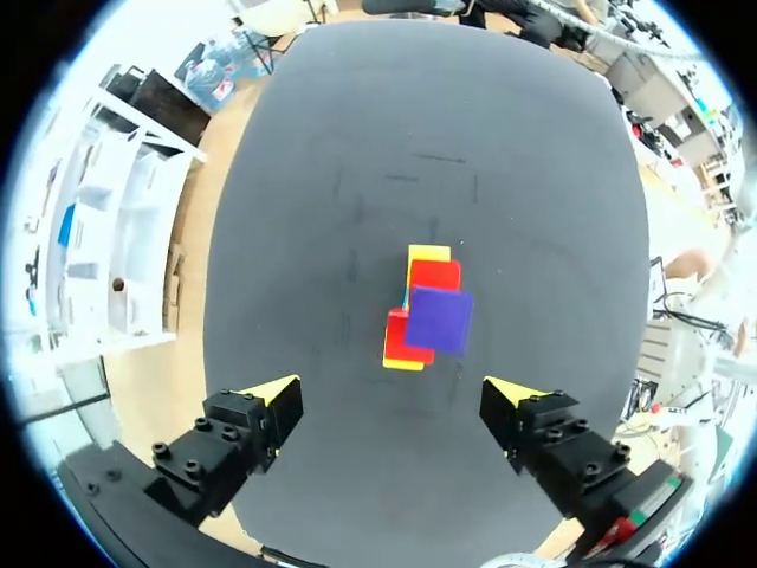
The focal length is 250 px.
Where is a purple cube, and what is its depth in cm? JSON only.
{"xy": [440, 312], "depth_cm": 11.9}
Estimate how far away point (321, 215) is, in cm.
27.4
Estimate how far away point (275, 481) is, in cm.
27.9
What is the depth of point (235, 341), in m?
0.28
